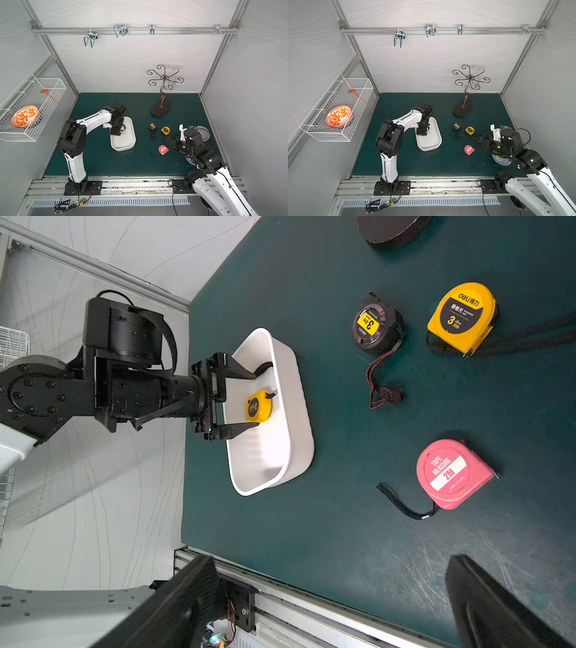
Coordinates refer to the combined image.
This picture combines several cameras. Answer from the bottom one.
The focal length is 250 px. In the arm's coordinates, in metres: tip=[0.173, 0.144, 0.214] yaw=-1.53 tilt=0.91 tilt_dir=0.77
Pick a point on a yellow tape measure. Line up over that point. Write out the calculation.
Yellow tape measure: at (259, 406)
Spot straight below the gripper: (461, 512)
Offset right in the image: about -0.320 m
Offset up in the image: about 0.152 m
Image right, in the arm's axes = (cos(yaw), sin(yaw)) = (cos(-1.53), sin(-1.53)) = (0.041, -0.999)
Image up, in the arm's axes = (-sin(yaw), cos(yaw)) = (0.999, 0.041)
Move = offset right * image right + offset up * image up = -0.320 * (0.041, -0.999) + 0.152 * (0.999, 0.041) = (0.139, 0.326) m
Goal = tip + move = (0.173, 0.144) + (0.139, 0.326) = (0.312, 0.470) m
Length of the move = sqrt(0.139^2 + 0.326^2) = 0.354 m
Lined up already (within 0.02 m)? 0.354 >= 0.02, so no
